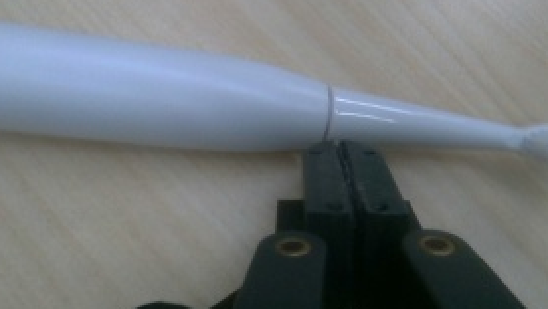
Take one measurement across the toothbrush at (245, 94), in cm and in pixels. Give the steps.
Real span ≈ 2.4 cm
Endpoints: (238, 151), (249, 62)
Span in pixels = √((249 − 238)² + (151 − 62)²) = 90 px
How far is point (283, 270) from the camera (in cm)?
6.4
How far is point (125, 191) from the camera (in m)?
0.11
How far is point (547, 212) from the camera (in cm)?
13.4
